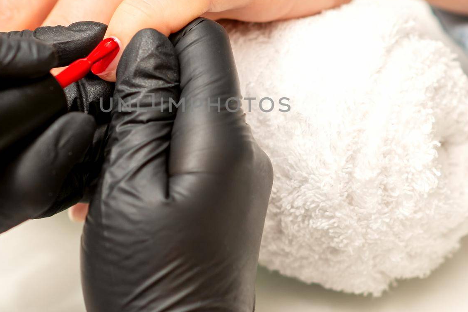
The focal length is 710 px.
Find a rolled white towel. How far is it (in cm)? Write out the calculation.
Position in the image: (364, 143)
Edges: (332, 11), (394, 281)
Size in pixels = sqrt((394 - 332)^2 + (281 - 11)^2) = 277 px
Real size: about 9.8 cm
Depth = focal length * real size / size in pixels = 710 * 9.8 / 277 = 25.1 cm
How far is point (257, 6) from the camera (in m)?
0.27
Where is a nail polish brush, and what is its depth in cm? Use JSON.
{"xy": [6, 118], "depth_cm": 19.6}
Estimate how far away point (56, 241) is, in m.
0.29
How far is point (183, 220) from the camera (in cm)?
20.1
